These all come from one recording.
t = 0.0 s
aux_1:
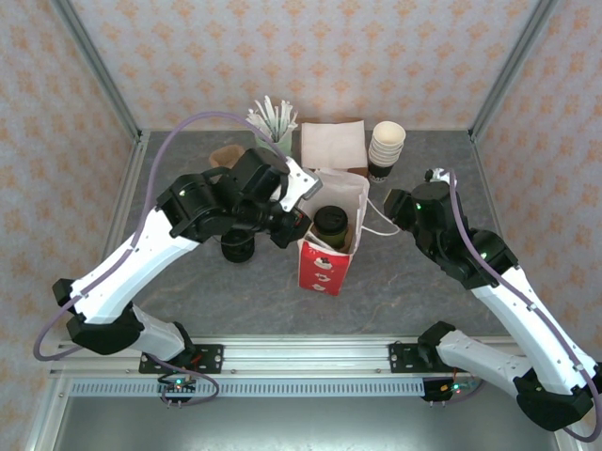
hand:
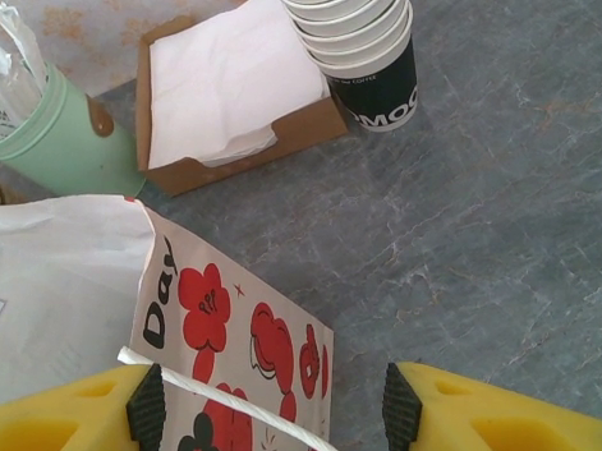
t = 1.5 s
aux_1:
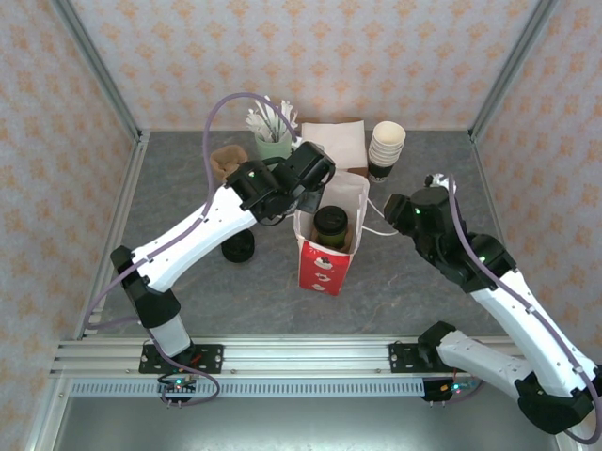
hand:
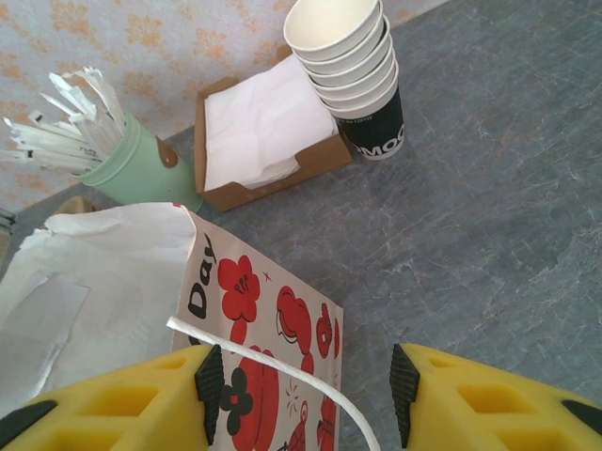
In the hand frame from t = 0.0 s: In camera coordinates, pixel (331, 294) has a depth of 42.6cm.
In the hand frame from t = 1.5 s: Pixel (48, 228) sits 22.5cm from the camera.
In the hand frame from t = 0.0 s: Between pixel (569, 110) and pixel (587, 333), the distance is 18.1cm.
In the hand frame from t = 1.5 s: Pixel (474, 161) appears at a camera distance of 40.9cm.
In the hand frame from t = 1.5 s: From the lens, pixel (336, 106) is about 37.7cm away.
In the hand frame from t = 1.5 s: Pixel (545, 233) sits 34.8cm from the camera.
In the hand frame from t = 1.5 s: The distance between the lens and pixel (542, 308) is 32.3cm.
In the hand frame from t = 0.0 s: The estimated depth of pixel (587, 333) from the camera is 34.9cm.
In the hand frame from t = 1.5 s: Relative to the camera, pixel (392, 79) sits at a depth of 36.2cm.
